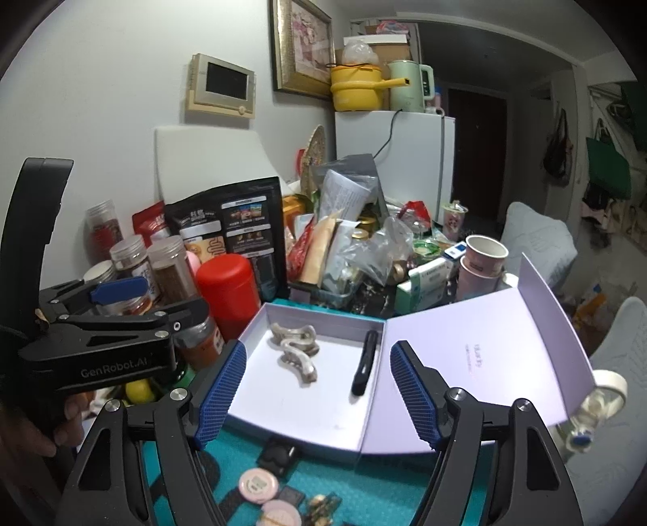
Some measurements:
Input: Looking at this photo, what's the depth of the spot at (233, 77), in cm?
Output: Around 46.5 cm.
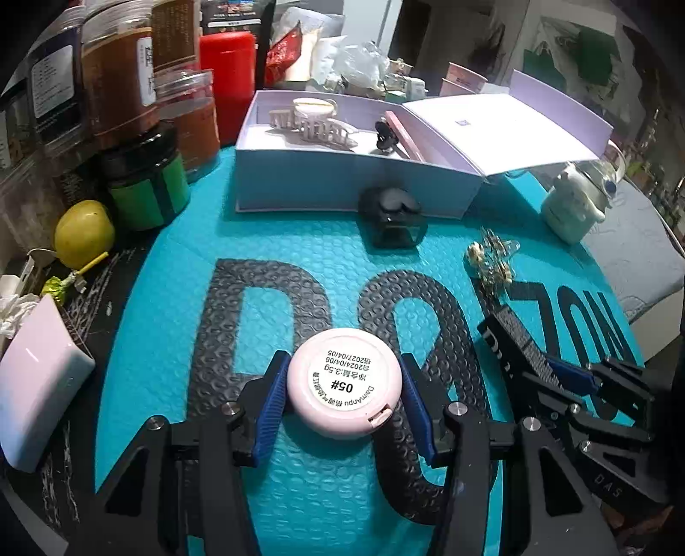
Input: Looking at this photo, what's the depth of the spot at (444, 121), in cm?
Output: Around 27.5 cm.
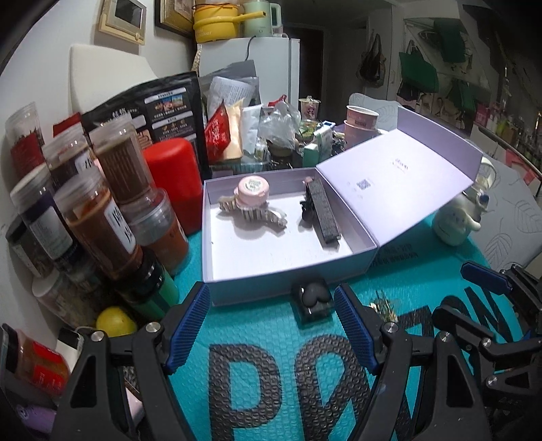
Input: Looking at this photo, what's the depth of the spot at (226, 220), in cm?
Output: Around 37.0 cm.
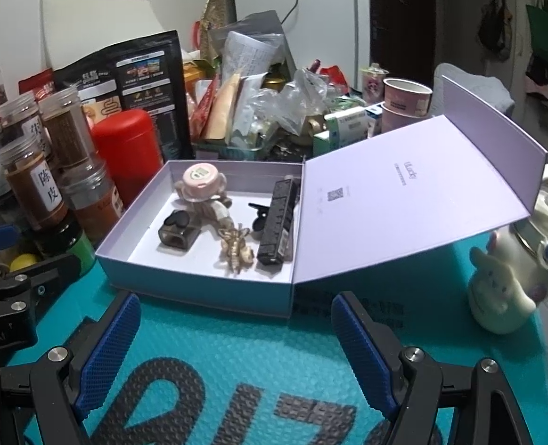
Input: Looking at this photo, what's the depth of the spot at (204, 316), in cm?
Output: Around 29.3 cm.
